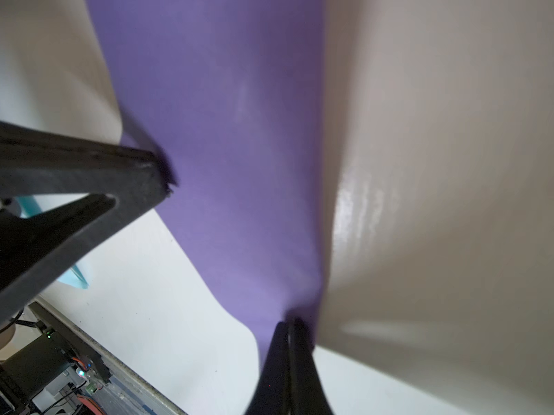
I'd like to know the distance between point [343, 272] and point [24, 376]. (Unit: cm) Round it. Just the number.

52

So how far away from us is point [343, 272] in this picture in cm? Round it. Just the number.

7

Which of point [99, 371] and point [402, 297] is at the greater distance from the camera?

point [99, 371]

How far is point [100, 274] from me, looking through this camera in cm? Round it. Just the number.

19

what's the real distance point [469, 39] to point [306, 383]
(Unit: cm) Round it. Just the number.

8

